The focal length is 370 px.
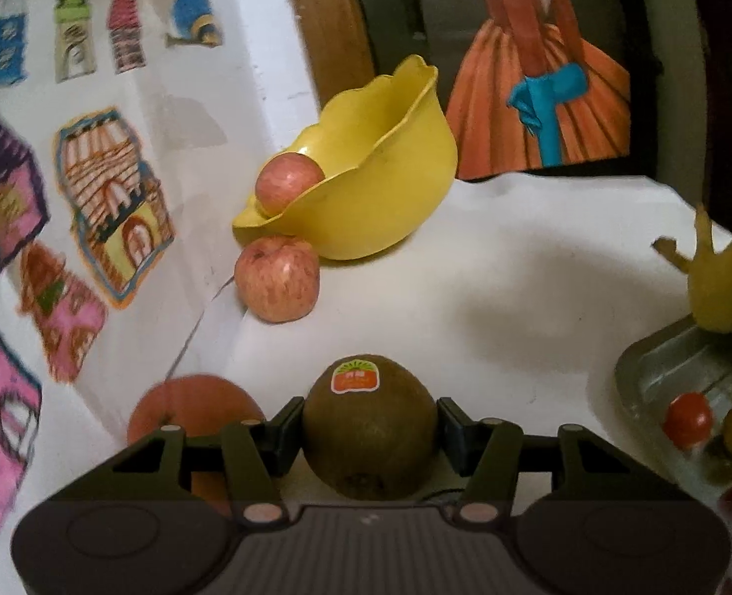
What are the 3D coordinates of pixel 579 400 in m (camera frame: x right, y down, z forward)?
(0.106, 0.050, 0.155)

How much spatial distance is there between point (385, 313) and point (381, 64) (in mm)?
538

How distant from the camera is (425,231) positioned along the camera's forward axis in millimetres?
347

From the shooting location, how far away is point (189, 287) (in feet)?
0.735

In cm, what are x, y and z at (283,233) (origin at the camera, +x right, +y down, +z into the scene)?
(-6.2, -4.8, 27.0)

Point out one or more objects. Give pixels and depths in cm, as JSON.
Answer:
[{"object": "metal tray", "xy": [666, 364], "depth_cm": 14.8}, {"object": "white-covered worktop", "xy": [516, 281], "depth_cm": 25.3}, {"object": "brown kiwi", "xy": [368, 425], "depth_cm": 11.2}, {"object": "orange fruit", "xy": [194, 410], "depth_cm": 12.8}, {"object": "yellow bowl", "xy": [382, 196], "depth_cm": 25.0}, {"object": "red apple", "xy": [277, 279], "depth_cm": 23.7}]

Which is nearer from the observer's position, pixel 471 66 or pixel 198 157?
pixel 198 157

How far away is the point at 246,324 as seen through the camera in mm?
270

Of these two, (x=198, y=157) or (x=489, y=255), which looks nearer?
(x=198, y=157)

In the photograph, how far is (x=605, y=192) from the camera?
0.361 meters

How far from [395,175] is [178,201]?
149mm

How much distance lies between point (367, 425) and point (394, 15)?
0.690 meters

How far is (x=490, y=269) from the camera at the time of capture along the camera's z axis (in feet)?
0.892

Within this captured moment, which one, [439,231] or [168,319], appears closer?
[168,319]

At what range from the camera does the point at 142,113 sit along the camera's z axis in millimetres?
184

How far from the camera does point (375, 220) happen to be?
0.879 ft

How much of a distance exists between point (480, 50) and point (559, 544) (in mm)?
777

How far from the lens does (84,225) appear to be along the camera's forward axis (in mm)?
137
